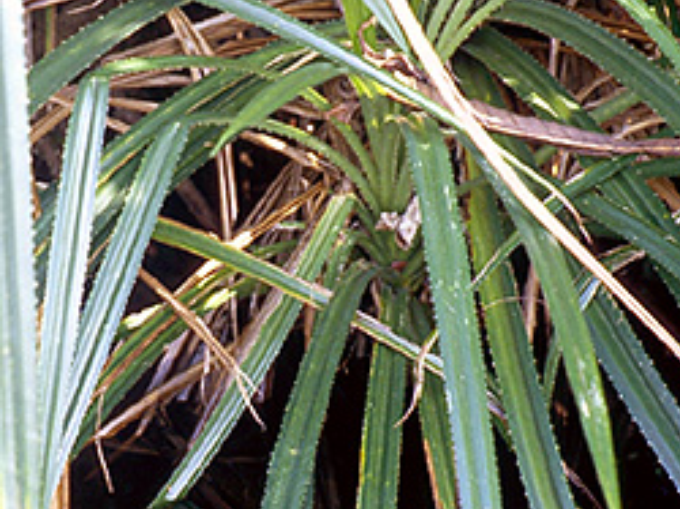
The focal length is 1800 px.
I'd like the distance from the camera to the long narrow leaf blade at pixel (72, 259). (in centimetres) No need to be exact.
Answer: Approximately 146 centimetres
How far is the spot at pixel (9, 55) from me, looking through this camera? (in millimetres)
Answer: Approximately 1185 millimetres
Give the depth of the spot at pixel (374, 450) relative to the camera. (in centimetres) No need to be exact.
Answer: Approximately 171 centimetres
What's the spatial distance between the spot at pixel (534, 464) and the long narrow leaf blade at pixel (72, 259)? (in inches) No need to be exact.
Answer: Approximately 17 inches
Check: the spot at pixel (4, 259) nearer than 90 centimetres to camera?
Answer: No
